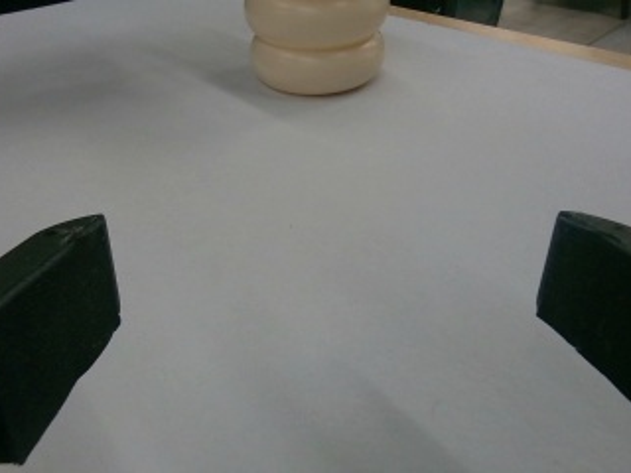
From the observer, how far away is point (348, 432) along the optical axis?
0.132m

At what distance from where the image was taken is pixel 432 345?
0.155m

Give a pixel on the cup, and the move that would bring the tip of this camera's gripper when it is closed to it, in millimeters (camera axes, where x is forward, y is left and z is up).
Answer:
(316, 44), offset (172, 3, 134)

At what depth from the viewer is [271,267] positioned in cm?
18.5

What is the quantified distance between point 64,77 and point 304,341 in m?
0.331

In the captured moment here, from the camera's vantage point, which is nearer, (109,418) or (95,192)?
(109,418)

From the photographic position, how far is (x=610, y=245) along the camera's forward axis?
7.1 cm

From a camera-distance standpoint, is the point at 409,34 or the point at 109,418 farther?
the point at 409,34

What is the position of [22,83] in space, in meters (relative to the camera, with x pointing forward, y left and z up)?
(0.341, 0.242, 0.126)

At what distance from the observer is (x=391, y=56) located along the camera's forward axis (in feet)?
1.221

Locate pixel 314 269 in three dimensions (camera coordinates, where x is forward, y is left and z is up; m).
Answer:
(0.184, 0.001, -0.014)

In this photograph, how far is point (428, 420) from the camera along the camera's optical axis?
13.5cm

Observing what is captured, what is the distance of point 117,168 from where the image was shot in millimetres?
246

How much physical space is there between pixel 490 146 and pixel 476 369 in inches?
6.07

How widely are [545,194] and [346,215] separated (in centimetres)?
10.3

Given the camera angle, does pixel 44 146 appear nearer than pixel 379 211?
No

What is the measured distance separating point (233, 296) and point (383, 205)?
0.293ft

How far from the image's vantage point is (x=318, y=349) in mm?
154
